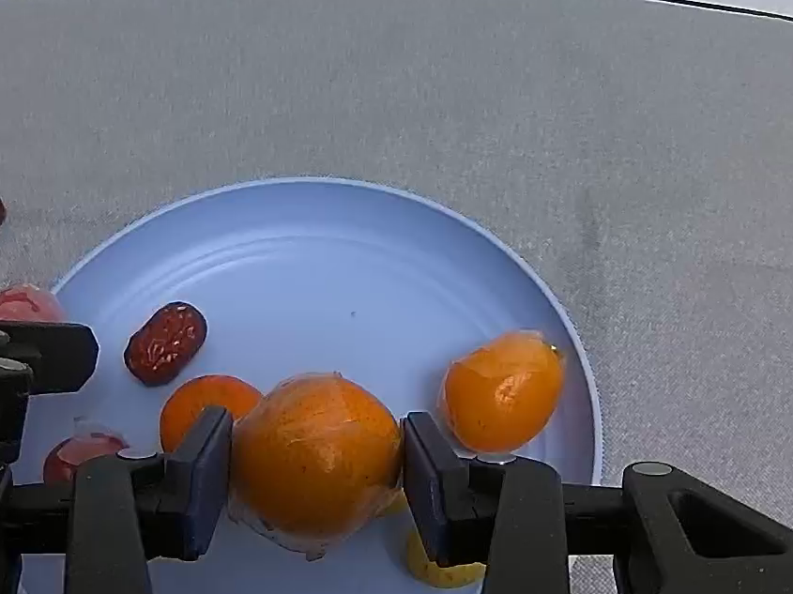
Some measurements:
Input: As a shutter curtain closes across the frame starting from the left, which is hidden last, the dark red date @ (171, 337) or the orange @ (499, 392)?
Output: The orange.
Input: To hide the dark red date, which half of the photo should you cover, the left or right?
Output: Left.
